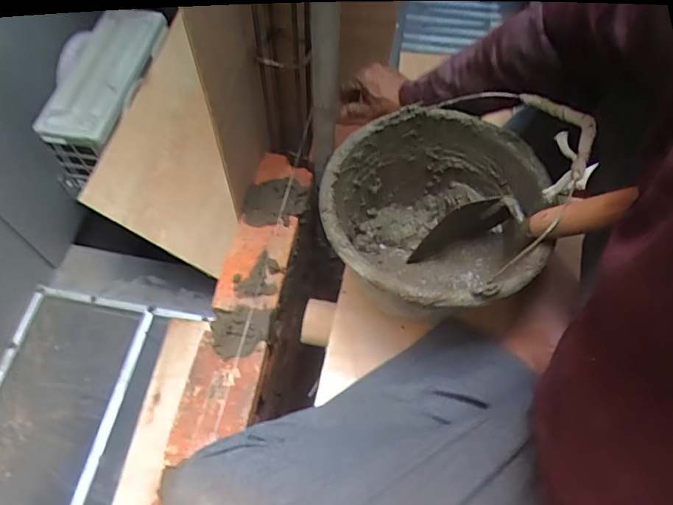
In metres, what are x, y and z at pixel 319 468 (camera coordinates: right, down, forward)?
(-0.015, 0.183, 0.406)

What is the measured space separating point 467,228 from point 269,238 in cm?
35.1

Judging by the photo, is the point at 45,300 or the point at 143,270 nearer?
the point at 45,300

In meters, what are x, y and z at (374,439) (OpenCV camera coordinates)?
(0.034, 0.169, 0.434)

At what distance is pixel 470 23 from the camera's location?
2600 mm

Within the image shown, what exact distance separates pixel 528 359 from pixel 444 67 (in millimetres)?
387

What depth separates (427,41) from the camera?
7.878 feet

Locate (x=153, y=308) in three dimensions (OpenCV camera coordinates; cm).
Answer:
(-72.7, 22.4, 190.6)

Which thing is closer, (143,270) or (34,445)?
(34,445)

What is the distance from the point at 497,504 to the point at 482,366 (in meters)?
0.164

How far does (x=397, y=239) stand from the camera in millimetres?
654

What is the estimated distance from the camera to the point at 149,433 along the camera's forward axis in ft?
5.610

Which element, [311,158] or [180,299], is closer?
[311,158]

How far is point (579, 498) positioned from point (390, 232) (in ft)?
1.412

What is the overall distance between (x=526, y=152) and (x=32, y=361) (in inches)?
74.77

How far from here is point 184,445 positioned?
0.626 meters

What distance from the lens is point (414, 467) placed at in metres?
0.405

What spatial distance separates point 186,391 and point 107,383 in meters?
1.392

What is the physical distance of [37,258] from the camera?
1.756m

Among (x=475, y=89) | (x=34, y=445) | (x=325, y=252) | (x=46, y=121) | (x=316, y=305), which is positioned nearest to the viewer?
(x=475, y=89)

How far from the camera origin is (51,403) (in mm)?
1692

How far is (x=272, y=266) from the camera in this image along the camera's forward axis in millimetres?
763

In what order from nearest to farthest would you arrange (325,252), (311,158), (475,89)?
(475,89) → (311,158) → (325,252)
